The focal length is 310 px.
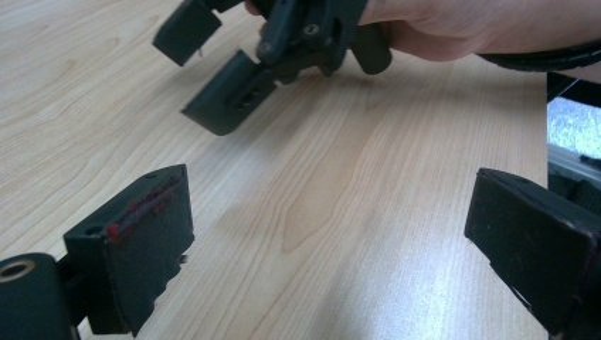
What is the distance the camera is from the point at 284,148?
20.1 cm

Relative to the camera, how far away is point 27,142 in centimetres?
18.9

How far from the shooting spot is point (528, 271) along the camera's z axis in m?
0.07

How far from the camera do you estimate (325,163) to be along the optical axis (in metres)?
0.20

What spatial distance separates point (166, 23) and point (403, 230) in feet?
0.62

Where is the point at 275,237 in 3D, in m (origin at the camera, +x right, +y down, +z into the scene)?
(-0.013, 0.035, 0.162)

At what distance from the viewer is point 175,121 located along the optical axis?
0.21 meters

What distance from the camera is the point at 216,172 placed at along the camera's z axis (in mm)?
185

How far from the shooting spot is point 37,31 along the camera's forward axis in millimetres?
264

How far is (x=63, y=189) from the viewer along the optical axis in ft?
0.56

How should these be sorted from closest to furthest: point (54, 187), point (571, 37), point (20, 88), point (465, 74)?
point (54, 187)
point (571, 37)
point (20, 88)
point (465, 74)

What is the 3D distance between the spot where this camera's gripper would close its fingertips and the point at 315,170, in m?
0.08

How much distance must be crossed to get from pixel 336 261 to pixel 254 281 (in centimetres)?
4.2

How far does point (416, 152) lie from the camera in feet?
0.68

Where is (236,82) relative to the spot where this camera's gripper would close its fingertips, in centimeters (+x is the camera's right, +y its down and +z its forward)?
(-3.8, -4.5, 1.9)

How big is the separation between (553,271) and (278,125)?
0.17 meters

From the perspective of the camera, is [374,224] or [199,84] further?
[199,84]

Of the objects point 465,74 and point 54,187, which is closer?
point 54,187

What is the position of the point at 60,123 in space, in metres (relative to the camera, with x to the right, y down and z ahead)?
(-0.158, -0.031, 0.200)

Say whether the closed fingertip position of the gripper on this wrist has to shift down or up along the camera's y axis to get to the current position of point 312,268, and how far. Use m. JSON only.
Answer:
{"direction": "down", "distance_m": 0.041}

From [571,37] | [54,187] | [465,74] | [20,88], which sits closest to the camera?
[54,187]

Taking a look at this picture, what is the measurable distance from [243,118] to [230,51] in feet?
0.48

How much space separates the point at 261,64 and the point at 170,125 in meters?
0.10

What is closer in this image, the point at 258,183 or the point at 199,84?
the point at 258,183

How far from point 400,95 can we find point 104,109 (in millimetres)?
218

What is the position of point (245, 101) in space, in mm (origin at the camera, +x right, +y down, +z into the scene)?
(-25, -32, 141)

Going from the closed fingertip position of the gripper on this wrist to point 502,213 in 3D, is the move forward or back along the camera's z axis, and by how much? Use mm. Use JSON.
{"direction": "back", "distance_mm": 33}
